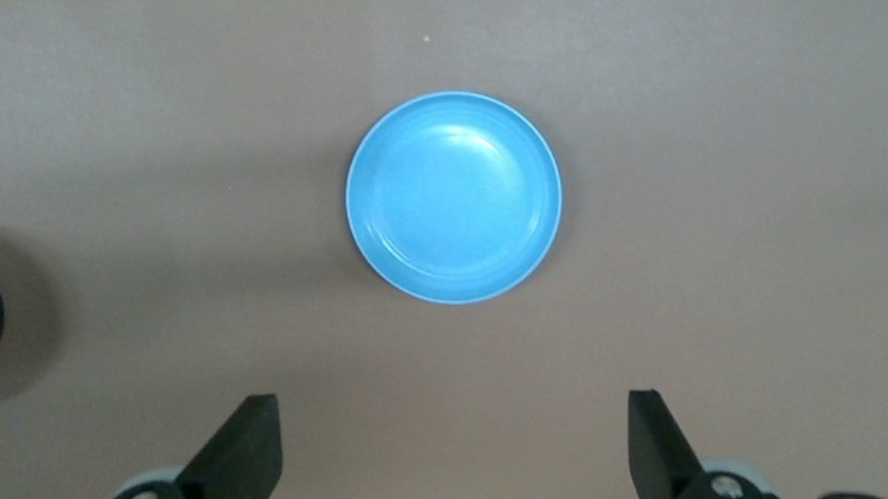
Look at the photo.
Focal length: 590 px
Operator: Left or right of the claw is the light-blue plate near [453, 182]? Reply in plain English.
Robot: Measured against the claw, the light-blue plate near [453, 182] lies left.
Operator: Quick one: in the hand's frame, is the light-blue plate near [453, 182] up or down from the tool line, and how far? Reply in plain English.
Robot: Aligning the fingers with the light-blue plate near [453, 182], as seen in the wrist camera, takes a vertical move of 0.6in up.
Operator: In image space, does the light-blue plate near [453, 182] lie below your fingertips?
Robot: No.
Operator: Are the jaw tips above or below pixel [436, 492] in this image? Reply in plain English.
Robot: The jaw tips appear above pixel [436, 492] in the image.
